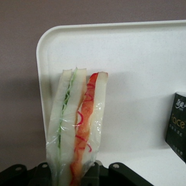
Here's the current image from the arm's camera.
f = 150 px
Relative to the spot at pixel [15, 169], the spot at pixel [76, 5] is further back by 3 inches.
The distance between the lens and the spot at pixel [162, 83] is 8 inches.
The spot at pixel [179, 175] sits 9 inches from the camera.
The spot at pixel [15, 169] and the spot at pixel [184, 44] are 9 inches apart.
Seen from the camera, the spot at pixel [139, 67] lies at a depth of 8 inches.
